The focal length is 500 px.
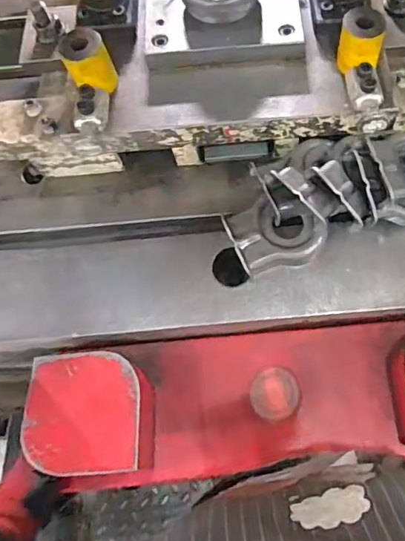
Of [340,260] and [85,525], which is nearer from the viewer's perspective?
[85,525]

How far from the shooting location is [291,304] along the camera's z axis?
0.614 meters

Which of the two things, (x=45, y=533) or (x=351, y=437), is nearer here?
(x=45, y=533)

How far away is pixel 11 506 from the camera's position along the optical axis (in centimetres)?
54.9

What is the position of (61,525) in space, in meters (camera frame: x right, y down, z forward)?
(-0.128, 0.234, 0.553)

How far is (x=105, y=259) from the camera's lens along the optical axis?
66.4 cm

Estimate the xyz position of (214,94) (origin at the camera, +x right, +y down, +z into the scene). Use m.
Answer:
(0.017, -0.230, 0.629)

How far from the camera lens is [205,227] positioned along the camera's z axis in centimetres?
65.3

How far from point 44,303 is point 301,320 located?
0.314 m

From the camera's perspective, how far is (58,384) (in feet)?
1.949

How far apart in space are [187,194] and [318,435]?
34.2 cm

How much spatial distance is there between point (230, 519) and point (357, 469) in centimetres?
8.9

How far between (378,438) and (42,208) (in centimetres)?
51.5

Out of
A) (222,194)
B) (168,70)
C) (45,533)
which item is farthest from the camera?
(222,194)

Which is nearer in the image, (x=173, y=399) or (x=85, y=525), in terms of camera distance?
(x=85, y=525)

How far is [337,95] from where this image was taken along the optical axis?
22.84 inches

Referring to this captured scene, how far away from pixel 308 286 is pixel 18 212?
397mm

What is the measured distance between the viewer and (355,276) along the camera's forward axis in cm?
61.6

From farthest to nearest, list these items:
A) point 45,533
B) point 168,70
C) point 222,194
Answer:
point 222,194 → point 168,70 → point 45,533

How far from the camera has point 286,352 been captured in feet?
2.162

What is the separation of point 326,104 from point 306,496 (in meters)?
0.433

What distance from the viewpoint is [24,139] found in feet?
2.092

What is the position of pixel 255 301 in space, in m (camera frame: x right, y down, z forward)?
(0.067, 0.033, 0.618)
